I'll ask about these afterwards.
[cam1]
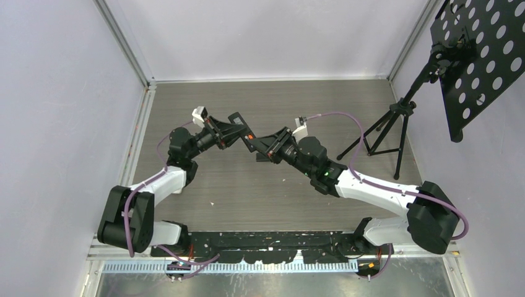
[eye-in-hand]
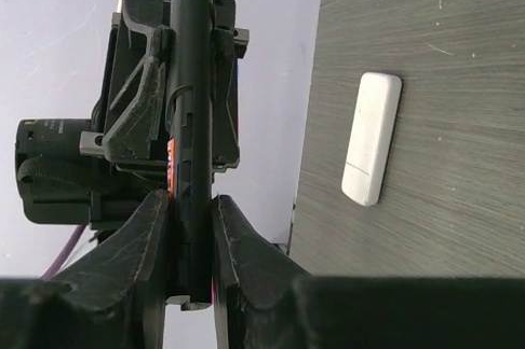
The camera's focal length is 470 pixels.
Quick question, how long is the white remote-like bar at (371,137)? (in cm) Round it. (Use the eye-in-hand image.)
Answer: 13
